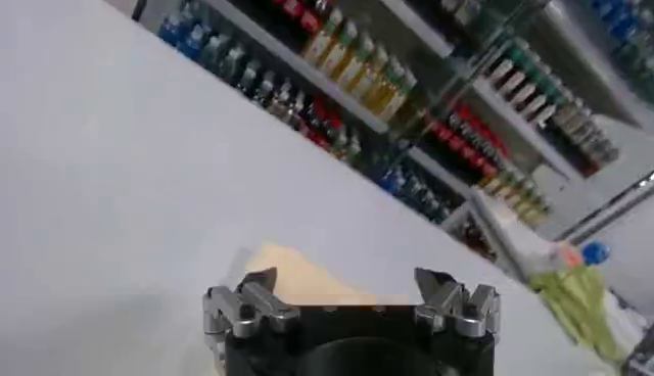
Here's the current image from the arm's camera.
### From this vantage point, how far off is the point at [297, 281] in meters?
0.31 meters

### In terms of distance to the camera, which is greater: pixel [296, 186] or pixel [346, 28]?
Pixel [346, 28]

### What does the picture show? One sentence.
A tilted, blurry view past a gripper's two jaws shows a white surface with a pale tan item on it, and shelves of colorful bottles behind.

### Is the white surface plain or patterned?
It looks plain, with no clear pattern.

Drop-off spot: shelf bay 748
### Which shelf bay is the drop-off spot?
Shelf bay 748

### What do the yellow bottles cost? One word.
Unknown

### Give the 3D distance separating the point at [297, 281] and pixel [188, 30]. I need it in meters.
1.18 meters

